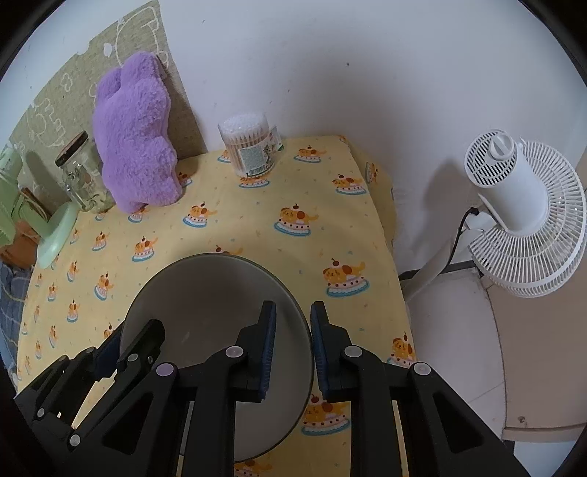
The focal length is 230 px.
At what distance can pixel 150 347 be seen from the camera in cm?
10.8

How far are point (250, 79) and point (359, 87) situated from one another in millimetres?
152

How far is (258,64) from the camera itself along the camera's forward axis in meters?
0.217

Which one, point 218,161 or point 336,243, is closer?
point 336,243

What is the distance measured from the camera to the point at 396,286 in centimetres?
18.7

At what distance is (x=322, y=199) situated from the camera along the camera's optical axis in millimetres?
239

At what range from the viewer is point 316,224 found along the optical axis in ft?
0.734

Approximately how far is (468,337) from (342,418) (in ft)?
3.302

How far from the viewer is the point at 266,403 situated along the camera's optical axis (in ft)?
0.348

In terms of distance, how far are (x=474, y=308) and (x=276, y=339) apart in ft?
3.713

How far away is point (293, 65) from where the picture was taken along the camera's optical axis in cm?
22.2

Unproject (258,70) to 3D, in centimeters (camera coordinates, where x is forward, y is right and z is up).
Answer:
(22.5, -4.3, 23.7)

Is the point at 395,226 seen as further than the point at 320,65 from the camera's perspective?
Yes

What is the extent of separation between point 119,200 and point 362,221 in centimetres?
31.8

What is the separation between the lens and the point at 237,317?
14.1 cm

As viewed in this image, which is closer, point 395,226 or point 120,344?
point 120,344

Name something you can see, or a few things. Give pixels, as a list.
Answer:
- white fan (521,209)

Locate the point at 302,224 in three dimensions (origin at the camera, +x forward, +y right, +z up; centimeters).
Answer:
(22.5, 1.1, 2.7)
